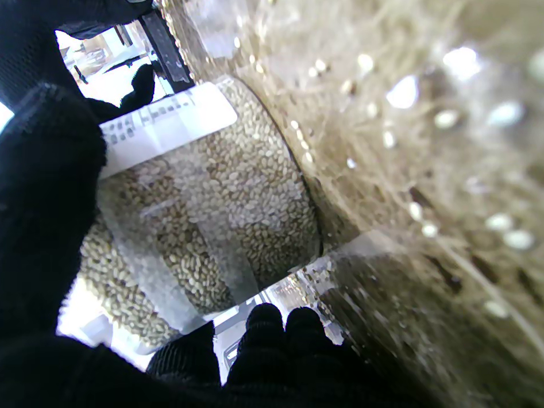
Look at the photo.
What's the depth of the white label seen at [168, 126] in this frame? Round it. Tell me briefly.
Answer: Measured from the camera, the white label seen at [168, 126] is 0.09 m away.
Taking 0.2 m as the threshold, is the surface at [170, 309] beyond it from the camera?
Answer: Nope.
Say the depth of the surface at [240, 90]. Round it. Tell me briefly.
Answer: The range from the camera to the surface at [240, 90] is 0.10 m.
How far does the surface at [262, 52] lie from the point of view of this shot? Round it. Tell me briefly.
Answer: The surface at [262, 52] lies at roughly 0.08 m from the camera.
Is the surface at [212, 99] more distant from the camera than 0.05 m?
Answer: Yep.
How much is the distance from the surface at [240, 90] to the surface at [262, 52]? Round it. Tell me briefly.
Answer: Taking depth into account, the surface at [240, 90] and the surface at [262, 52] are 0.02 m apart.
the depth at the surface at [409, 262]? Round it. Tell me briefly.
Answer: The camera is separated from the surface at [409, 262] by 0.07 m.
depth of the surface at [277, 72]
Round it. Tell me briefly.
Answer: Measured from the camera, the surface at [277, 72] is 0.08 m away.
